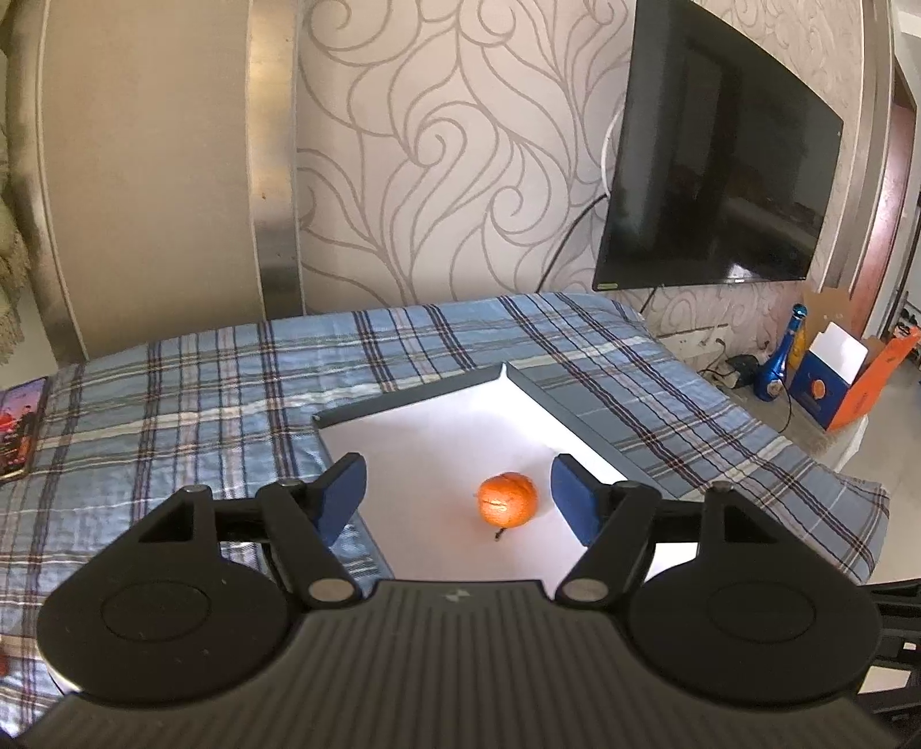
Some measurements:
the orange fruit at (506, 498), width
Answer in cm.
About 3.7 cm.

How far apart, point to point, are the plaid cloth at (216, 409) and the television at (727, 152) (cm)?
About 89.5 cm.

